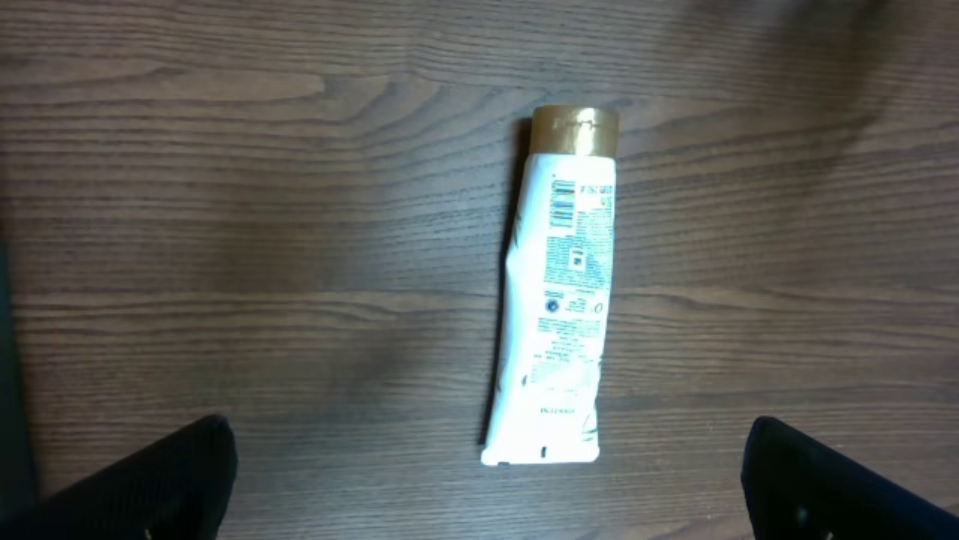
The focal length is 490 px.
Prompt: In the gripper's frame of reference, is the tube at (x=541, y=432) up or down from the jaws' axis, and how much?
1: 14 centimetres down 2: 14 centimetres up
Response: 1: 14 centimetres down

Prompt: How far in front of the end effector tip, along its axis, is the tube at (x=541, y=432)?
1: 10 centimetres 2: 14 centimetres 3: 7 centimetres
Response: 2: 14 centimetres

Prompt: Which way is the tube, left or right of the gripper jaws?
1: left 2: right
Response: 2: right

